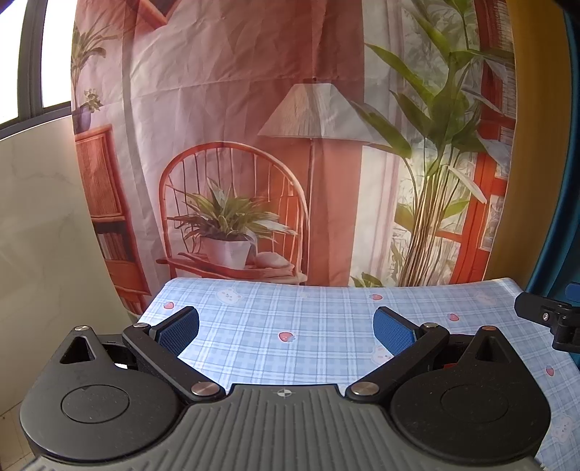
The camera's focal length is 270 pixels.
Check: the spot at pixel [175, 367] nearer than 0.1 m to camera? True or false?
True.
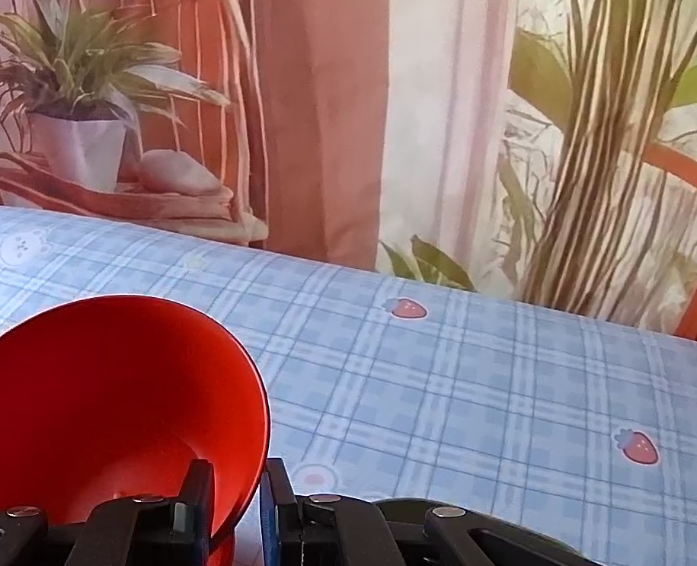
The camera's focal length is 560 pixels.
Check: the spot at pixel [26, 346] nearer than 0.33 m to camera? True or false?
True.
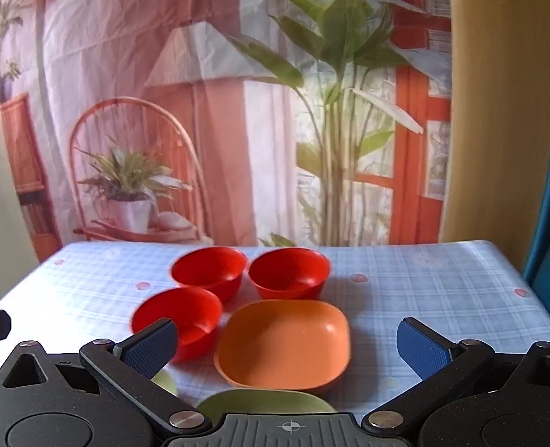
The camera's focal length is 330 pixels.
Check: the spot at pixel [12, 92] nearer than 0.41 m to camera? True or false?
False.
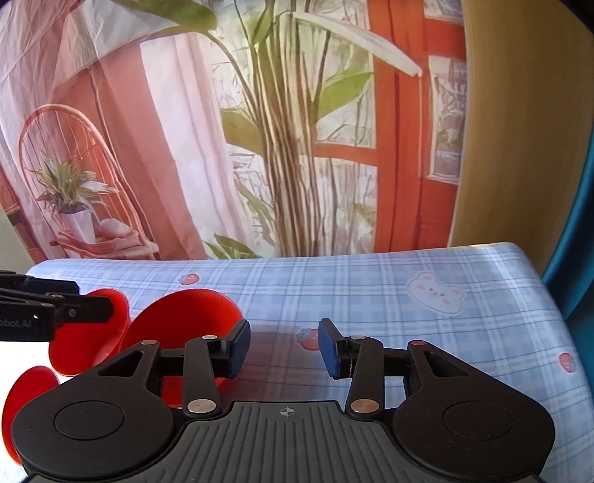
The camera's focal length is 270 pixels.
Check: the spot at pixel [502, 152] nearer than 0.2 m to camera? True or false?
False.
